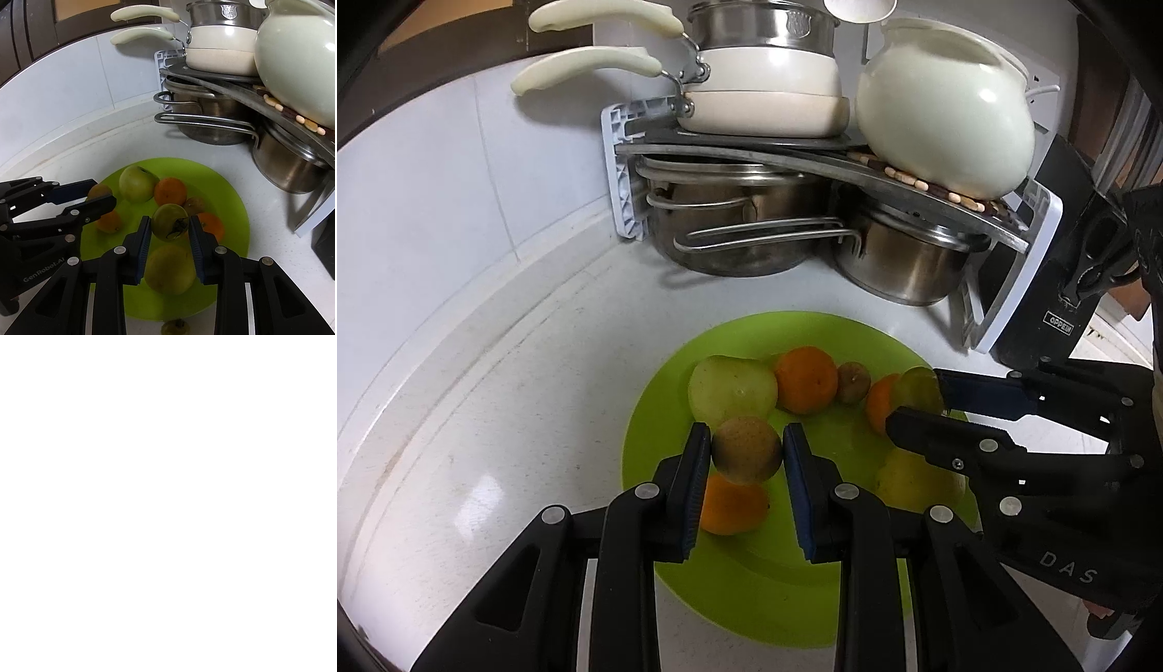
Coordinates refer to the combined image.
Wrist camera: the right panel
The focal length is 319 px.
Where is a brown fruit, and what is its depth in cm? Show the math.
Pixel: (746, 448)
Endpoints: (747, 416), (747, 485)
Size in the image = 485 - 416 = 69 px
True size ~ 2.6 cm
Depth = focal length * true size / size in the image = 319 * 2.6 / 69 = 12.0 cm
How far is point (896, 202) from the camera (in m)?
0.239
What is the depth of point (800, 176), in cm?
22.9
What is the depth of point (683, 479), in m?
0.084
